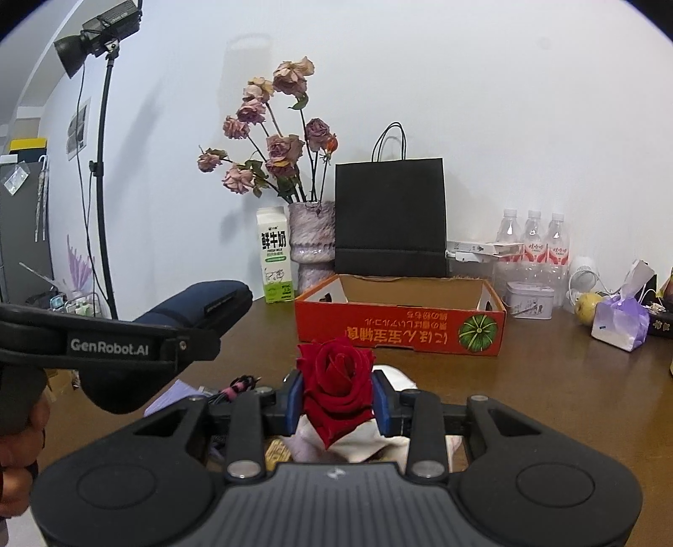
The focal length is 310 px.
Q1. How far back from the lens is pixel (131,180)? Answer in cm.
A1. 113.0 centimetres

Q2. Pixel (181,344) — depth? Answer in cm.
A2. 13.6 centimetres

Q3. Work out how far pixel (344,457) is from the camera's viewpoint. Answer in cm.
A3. 19.1 centimetres

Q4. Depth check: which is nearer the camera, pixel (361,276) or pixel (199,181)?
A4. Pixel (361,276)

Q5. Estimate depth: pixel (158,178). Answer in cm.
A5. 105.8 centimetres

